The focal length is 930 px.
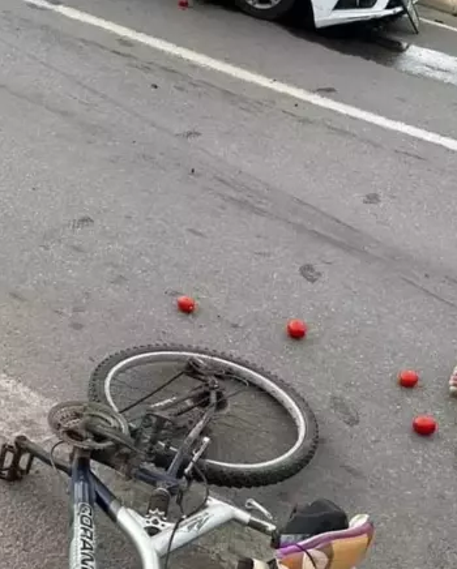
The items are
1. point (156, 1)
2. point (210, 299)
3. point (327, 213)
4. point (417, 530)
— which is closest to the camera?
point (417, 530)

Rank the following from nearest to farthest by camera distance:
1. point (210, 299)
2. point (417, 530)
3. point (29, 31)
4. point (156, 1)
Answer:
point (417, 530) → point (210, 299) → point (29, 31) → point (156, 1)

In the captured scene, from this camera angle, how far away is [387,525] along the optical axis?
3091 millimetres

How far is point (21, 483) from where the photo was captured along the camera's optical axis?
119 inches

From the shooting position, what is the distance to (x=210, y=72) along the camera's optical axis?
7.23m

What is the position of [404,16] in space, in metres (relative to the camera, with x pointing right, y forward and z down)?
(1.90, 10.16, -2.90)

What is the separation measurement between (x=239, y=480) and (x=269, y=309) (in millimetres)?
1387

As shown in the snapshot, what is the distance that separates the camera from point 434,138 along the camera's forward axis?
665cm

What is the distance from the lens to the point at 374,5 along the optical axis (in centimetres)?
867

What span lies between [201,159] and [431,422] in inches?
104

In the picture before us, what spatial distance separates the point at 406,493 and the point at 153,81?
4367mm

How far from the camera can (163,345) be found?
11.7 feet

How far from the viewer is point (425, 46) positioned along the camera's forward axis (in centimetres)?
916

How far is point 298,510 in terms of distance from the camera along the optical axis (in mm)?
2724

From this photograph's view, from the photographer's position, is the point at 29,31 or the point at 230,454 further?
the point at 29,31

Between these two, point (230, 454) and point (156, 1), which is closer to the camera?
point (230, 454)

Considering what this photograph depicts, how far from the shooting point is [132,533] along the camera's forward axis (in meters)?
2.40

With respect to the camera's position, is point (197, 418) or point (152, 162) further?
point (152, 162)

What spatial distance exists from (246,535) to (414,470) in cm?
78

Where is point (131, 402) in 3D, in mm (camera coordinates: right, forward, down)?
(-333, 3207, 406)

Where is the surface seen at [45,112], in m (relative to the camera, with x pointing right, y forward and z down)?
(-1.16, 6.01, -1.09)

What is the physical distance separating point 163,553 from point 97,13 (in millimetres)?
6711

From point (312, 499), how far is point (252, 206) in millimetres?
2355
